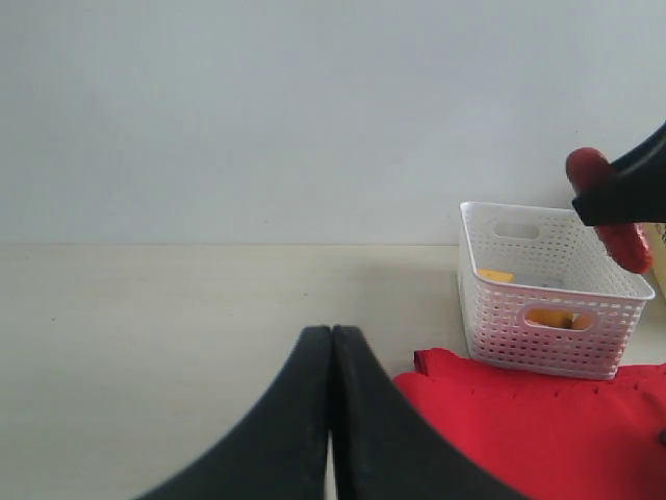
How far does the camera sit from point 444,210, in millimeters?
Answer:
718 millimeters.
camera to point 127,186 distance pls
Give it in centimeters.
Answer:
69.9 centimeters.
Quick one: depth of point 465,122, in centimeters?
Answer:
66.1 centimeters.
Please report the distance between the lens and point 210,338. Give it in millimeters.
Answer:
534 millimeters.
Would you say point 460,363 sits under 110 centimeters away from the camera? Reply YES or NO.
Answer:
YES.
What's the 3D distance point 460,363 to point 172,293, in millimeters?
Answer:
344 millimeters.
